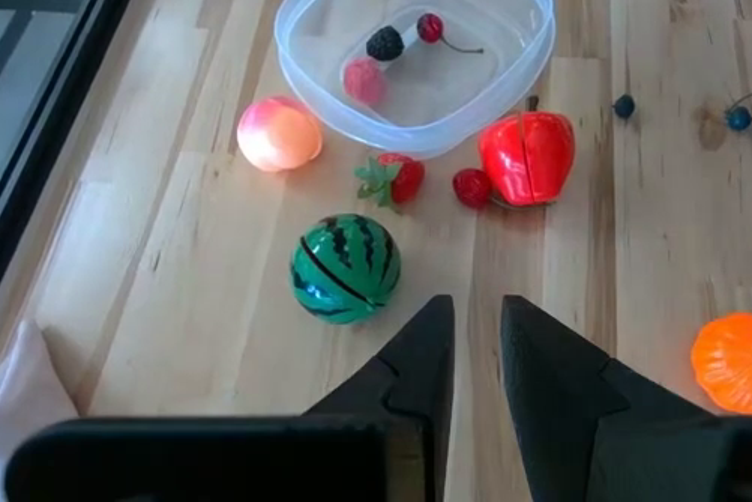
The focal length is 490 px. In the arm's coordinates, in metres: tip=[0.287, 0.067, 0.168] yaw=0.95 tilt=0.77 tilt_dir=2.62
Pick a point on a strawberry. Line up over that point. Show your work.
Strawberry: pixel (394, 181)
Spot straight below the gripper: (492, 399)
Error right in the image ≈ -0.057 m
Error up in the image ≈ 0.128 m
Image right, in the arm's axes = (cos(yaw), sin(yaw)) = (cos(0.95), sin(0.95)) = (0.582, 0.813)
Image up, in the arm's axes = (-sin(yaw), cos(yaw)) = (-0.813, 0.582)
Move = error right × image right + error up × image up = -0.057 × (0.582, 0.813) + 0.128 × (-0.813, 0.582) = (-0.137, 0.028) m
Goal = tip + move = (0.287, 0.067) + (-0.137, 0.028) = (0.150, 0.095) m
Length of the move = √((-0.137)² + 0.028²) = 0.140 m
Lined up already (within 0.02 m)? 0.140 ≥ 0.02, so no
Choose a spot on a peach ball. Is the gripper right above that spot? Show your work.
Peach ball: pixel (278, 134)
Spot straight below the gripper: (492, 399)
Error right in the image ≈ -0.130 m
Error up in the image ≈ 0.158 m
Image right, in the arm's axes = (cos(yaw), sin(yaw)) = (cos(0.95), sin(0.95)) = (0.582, 0.813)
Image up, in the arm's axes = (-sin(yaw), cos(yaw)) = (-0.813, 0.582)
Move = error right × image right + error up × image up = -0.130 × (0.582, 0.813) + 0.158 × (-0.813, 0.582) = (-0.204, -0.014) m
Goal = tip + move = (0.287, 0.067) + (-0.204, -0.014) = (0.083, 0.053) m
Length of the move = √((-0.204)² + (-0.014)²) = 0.204 m
Lined up (within 0.02 m)? 0.204 ≥ 0.02, so no
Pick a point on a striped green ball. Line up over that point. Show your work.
Striped green ball: pixel (344, 268)
Spot straight below the gripper: (492, 399)
Error right in the image ≈ -0.073 m
Error up in the image ≈ 0.059 m
Image right, in the arm's axes = (cos(yaw), sin(yaw)) = (cos(0.95), sin(0.95)) = (0.582, 0.813)
Image up, in the arm's axes = (-sin(yaw), cos(yaw)) = (-0.813, 0.582)
Move = error right × image right + error up × image up = -0.073 × (0.582, 0.813) + 0.059 × (-0.813, 0.582) = (-0.090, -0.025) m
Goal = tip + move = (0.287, 0.067) + (-0.090, -0.025) = (0.197, 0.042) m
Length of the move = √((-0.090)² + (-0.025)²) = 0.093 m
Lined up already (within 0.02 m)? 0.093 ≥ 0.02, so no
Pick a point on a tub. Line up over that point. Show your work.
Tub: pixel (291, 66)
Spot straight below the gripper: (492, 399)
Error right in the image ≈ -0.142 m
Error up in the image ≈ 0.239 m
Image right, in the arm's axes = (cos(yaw), sin(yaw)) = (cos(0.95), sin(0.95)) = (0.582, 0.813)
Image up, in the arm's axes = (-sin(yaw), cos(yaw)) = (-0.813, 0.582)
Move = error right × image right + error up × image up = -0.142 × (0.582, 0.813) + 0.239 × (-0.813, 0.582) = (-0.277, 0.024) m
Goal = tip + move = (0.287, 0.067) + (-0.277, 0.024) = (0.010, 0.091) m
Length of the move = √((-0.277)² + 0.024²) = 0.278 m
Lined up already (within 0.02 m)? 0.278 ≥ 0.02, so no
